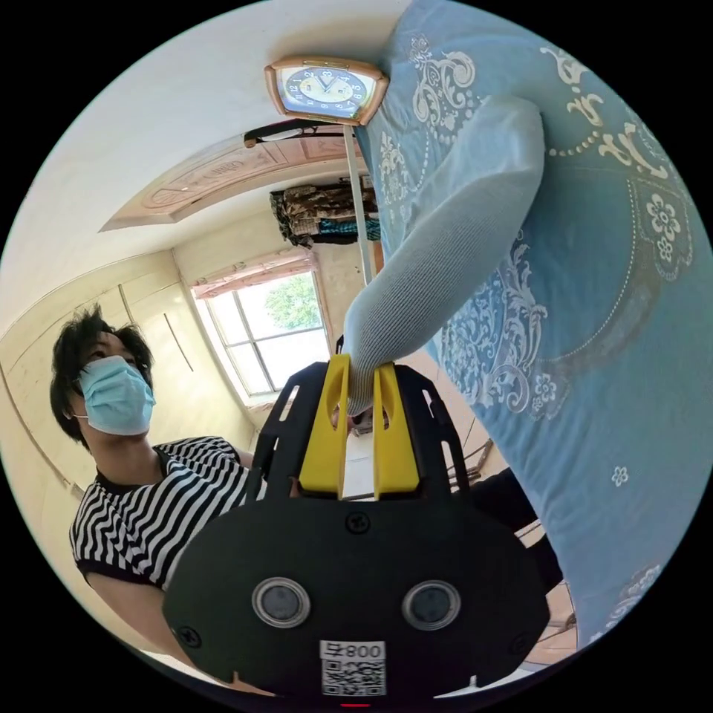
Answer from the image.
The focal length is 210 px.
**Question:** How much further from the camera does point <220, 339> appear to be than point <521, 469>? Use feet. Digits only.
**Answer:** 10.7

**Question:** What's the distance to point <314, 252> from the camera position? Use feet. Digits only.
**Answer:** 9.0

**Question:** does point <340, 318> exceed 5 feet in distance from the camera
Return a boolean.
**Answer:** True

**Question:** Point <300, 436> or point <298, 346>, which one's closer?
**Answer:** point <300, 436>

